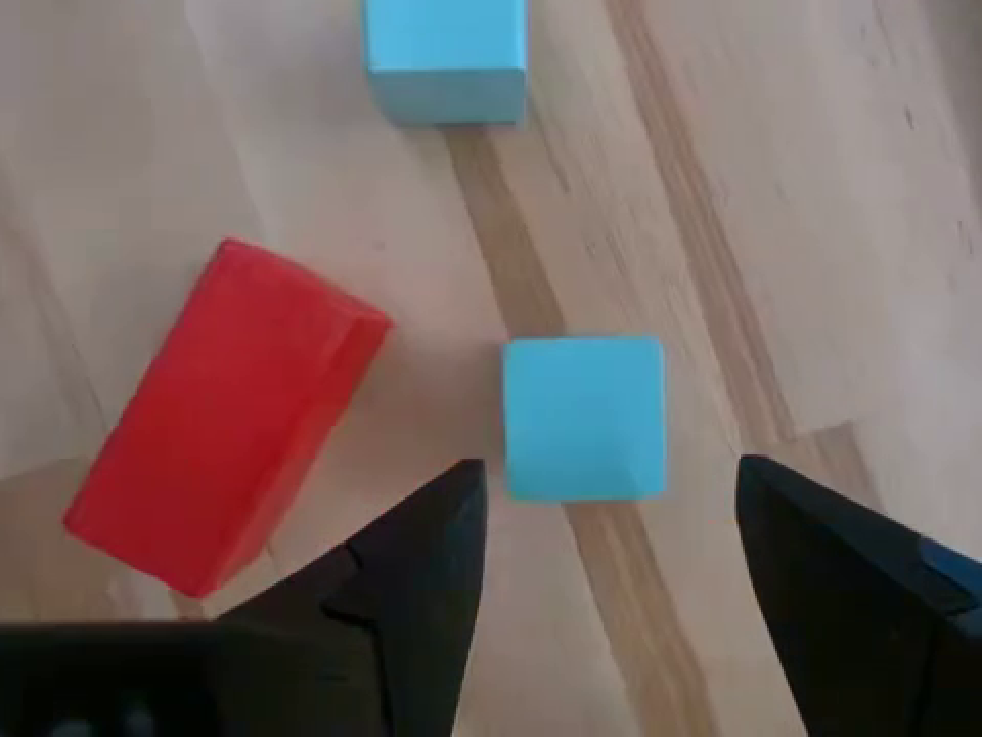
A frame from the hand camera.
Prompt: The small teal block near (582, 381): how far in front of the fingers, along the direction the hand points?
Response: 1.8 cm

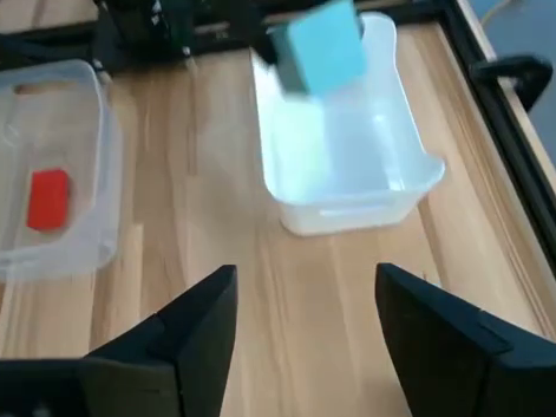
Prompt: The red block: how far in front of the fingers, along the direction the hand points?
a) 59.2 cm
b) 12.6 cm
c) 27.3 cm
d) 128.4 cm
Response: c

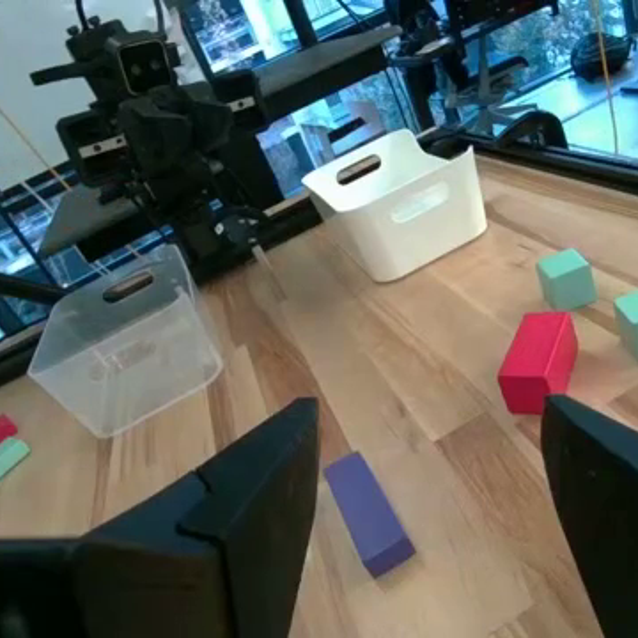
Prompt: The purple-blue block near (378, 534): how far in front of the fingers, along the direction the hand points?
a) 24.1 cm
b) 4.0 cm
c) 13.2 cm
d) 7.2 cm
Response: c

